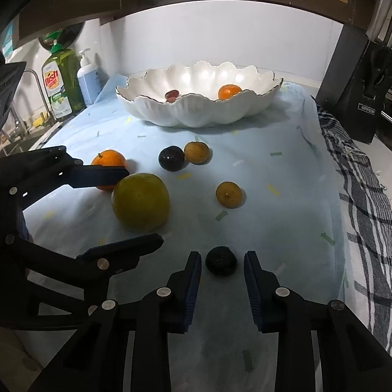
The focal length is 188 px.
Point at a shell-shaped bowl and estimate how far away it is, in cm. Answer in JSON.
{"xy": [199, 114], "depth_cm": 19.9}
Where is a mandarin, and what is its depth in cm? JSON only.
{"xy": [229, 91], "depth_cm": 27.2}
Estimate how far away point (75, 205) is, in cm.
16.0
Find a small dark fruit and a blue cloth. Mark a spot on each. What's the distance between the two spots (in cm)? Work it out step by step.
Small dark fruit: pixel (221, 260), depth ≈ 12.1 cm
Blue cloth: pixel (280, 179), depth ≈ 18.0 cm
Offset across the image ≈ 8.6 cm
Depth offset = 18.0 − 12.1 = 5.9 cm
Straight-line distance = √(offset across the image² + depth offset²) = √(8.6² + 5.9²) = 10.4 cm
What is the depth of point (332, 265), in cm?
12.0
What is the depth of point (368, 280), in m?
0.117
